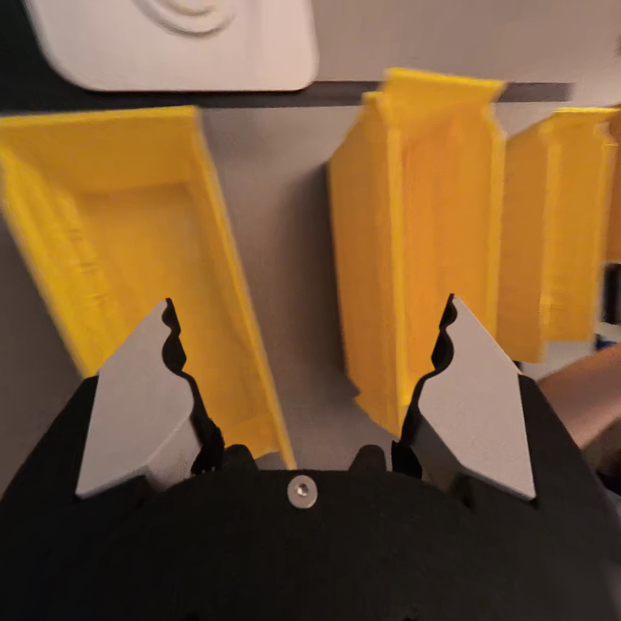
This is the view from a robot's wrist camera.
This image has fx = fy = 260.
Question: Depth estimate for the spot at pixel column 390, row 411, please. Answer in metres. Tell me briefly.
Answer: Looks like 0.240 meters.

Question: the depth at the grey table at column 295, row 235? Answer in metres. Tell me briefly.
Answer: The grey table at column 295, row 235 sits about 0.294 meters away.

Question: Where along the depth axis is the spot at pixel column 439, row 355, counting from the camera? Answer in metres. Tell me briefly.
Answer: The spot at pixel column 439, row 355 sits about 0.098 meters away.

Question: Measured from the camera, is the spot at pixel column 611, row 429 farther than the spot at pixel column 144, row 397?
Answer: yes

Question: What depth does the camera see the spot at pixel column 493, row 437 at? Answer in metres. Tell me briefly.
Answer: Estimated at 0.063 meters.

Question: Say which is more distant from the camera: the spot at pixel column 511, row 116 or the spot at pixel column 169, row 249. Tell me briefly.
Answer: The spot at pixel column 511, row 116 lies farther out.

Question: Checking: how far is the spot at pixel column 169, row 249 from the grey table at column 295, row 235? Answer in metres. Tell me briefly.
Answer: Around 0.130 meters.

